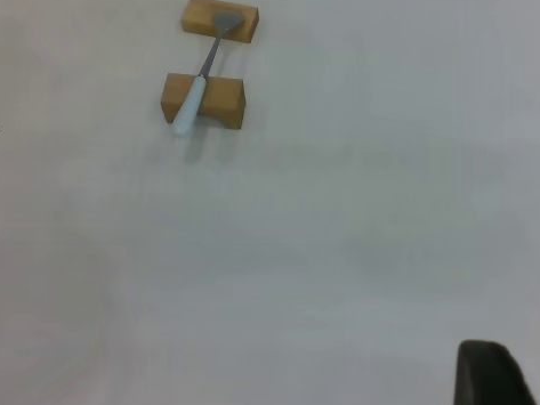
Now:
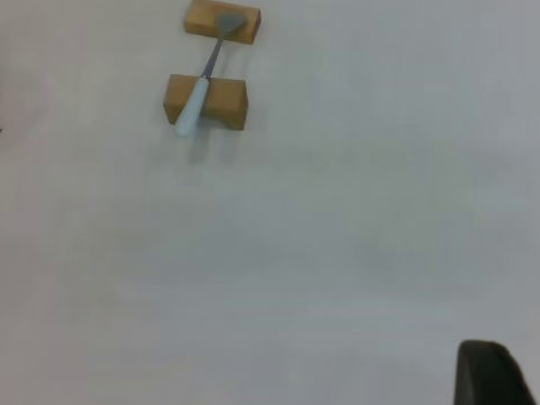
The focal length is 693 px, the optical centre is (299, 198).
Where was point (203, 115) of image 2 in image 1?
[201, 114]
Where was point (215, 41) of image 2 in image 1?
[212, 40]
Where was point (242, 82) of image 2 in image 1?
[240, 81]
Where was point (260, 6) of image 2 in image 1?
[258, 5]
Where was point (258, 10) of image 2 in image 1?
[256, 9]
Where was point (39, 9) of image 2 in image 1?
[35, 8]
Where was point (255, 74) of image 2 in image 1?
[252, 73]
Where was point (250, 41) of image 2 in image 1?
[248, 40]
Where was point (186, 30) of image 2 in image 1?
[184, 29]
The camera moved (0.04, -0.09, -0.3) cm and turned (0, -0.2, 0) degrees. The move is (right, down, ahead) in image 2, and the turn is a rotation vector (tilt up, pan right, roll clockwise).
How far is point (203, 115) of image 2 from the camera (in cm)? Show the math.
In image 1: (201, 114)
Lens distortion: small
Without the rotation = (201, 114) rotated by (0, 0.2, 0) degrees = (203, 114)
Disparity in y = 114 - 115 = -1 px, too small to triangulate
Estimated depth ~ 56.0 cm
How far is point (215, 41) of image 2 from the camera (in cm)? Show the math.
In image 1: (212, 40)
Lens distortion: small
Without the rotation = (212, 40) rotated by (0, 0.2, 0) degrees = (214, 40)
Disparity in x = 214 - 215 = -1 px, too small to triangulate
Estimated depth ~ 61.5 cm
